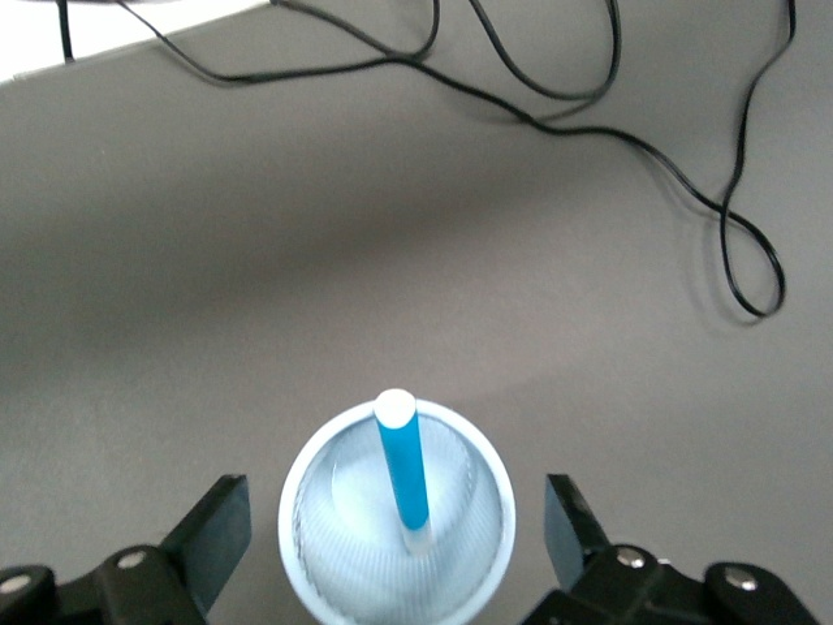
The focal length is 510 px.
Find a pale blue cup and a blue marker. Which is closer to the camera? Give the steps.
Pale blue cup: pixel (350, 560), depth ≈ 23.7 cm
Blue marker: pixel (402, 464), depth ≈ 19.2 cm
Compare the depths: 19.2 < 23.7
Answer: blue marker
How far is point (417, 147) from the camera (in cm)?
32.4
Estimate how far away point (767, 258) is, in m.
0.321
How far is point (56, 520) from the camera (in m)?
0.271
